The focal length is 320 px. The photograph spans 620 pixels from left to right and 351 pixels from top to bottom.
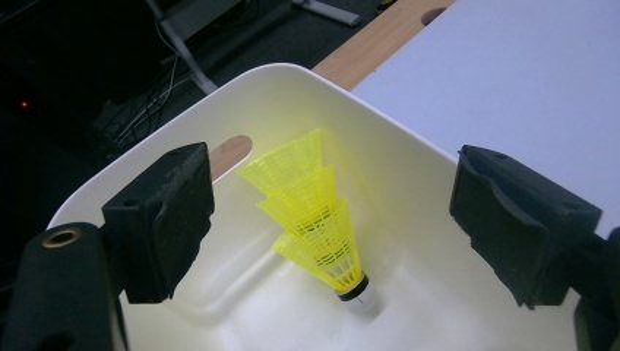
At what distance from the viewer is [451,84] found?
1.153ft

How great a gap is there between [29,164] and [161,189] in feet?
4.183

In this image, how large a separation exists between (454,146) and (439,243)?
5.45 inches

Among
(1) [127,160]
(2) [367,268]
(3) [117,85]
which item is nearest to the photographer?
(1) [127,160]

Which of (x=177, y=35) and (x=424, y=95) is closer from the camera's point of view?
(x=424, y=95)

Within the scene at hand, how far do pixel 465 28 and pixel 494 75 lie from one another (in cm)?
9.3

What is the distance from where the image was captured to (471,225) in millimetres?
93

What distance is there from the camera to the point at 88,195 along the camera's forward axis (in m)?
0.198

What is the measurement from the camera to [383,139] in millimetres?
169

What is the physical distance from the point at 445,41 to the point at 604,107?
179 mm

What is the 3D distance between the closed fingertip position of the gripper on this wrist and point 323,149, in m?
0.124

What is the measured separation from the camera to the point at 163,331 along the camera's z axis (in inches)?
9.63

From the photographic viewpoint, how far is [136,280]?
73mm

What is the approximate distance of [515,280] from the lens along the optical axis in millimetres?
77

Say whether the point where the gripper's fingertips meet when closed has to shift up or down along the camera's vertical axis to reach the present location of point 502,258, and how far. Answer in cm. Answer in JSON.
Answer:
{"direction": "down", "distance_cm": 1.9}

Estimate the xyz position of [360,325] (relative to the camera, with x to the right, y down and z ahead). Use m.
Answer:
(0.038, 0.113, 0.239)

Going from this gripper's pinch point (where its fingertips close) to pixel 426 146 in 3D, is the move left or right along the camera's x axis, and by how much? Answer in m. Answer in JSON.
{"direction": "right", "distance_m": 0.042}

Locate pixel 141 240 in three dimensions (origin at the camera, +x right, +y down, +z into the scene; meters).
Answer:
(-0.037, 0.014, 0.070)

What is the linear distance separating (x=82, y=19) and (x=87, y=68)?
6.69 inches

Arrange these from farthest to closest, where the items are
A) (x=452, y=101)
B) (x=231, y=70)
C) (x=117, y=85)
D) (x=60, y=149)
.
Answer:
1. (x=231, y=70)
2. (x=117, y=85)
3. (x=60, y=149)
4. (x=452, y=101)

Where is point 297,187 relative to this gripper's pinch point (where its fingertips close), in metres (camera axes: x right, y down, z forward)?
(-0.019, 0.006, 0.109)

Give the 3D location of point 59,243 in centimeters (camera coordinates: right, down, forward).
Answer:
(-5.2, 1.4, 6.5)

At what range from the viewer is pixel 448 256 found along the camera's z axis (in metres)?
0.206

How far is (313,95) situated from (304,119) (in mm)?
30

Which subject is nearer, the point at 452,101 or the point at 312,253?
the point at 312,253

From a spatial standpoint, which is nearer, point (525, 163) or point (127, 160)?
point (127, 160)

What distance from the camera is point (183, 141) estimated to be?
0.698ft
